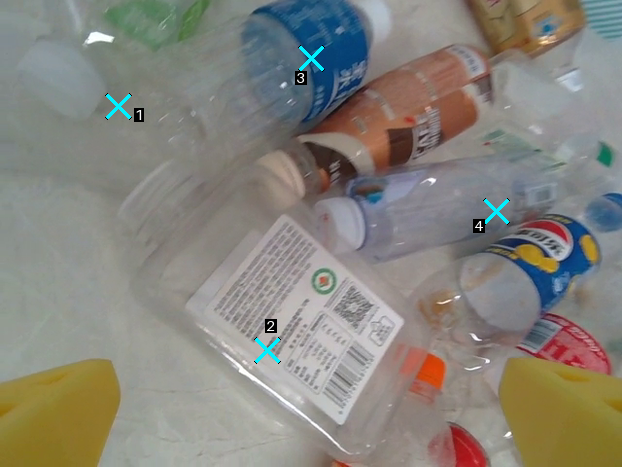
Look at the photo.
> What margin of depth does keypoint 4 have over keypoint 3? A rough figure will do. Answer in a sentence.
The depth of keypoint 4 exceeds that of keypoint 3 by 57 millimetres.
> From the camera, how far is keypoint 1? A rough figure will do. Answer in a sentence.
The z-distance from the camera to keypoint 1 is 209 millimetres.
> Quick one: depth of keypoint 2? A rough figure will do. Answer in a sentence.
The estimated depth of keypoint 2 from the camera is 168 millimetres.
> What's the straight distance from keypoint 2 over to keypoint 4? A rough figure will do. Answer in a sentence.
As the crow flies, keypoint 2 to keypoint 4 is 176 millimetres.
